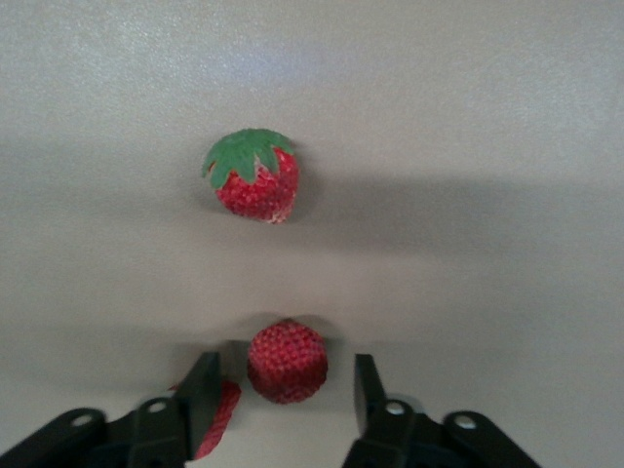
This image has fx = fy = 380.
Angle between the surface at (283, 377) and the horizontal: 7 degrees
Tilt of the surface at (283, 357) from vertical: 62 degrees
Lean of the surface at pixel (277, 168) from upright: 44 degrees
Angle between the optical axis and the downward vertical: 15 degrees
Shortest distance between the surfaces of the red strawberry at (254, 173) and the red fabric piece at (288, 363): 0.044 m
